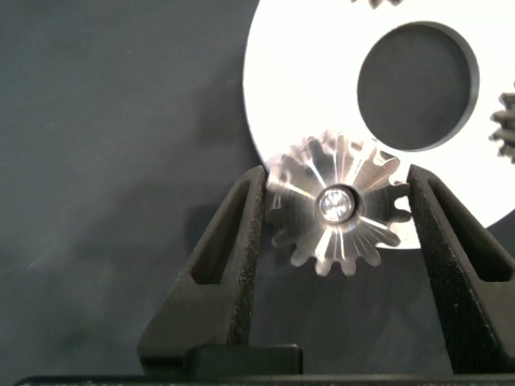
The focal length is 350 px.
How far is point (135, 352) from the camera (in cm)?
17.6
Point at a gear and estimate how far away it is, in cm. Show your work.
Pixel: (333, 194)
Edge pixels: (339, 134), (339, 263)
Apparent span = 263 - 134 = 129 px
Actual span ~ 4.2 cm
Distance from the camera = focal length * actual span / apparent span = 350 * 4.2 / 129 = 11.4 cm
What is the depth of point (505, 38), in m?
0.132
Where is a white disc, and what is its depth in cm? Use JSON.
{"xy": [313, 38], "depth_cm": 13.5}
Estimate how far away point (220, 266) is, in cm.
8.9
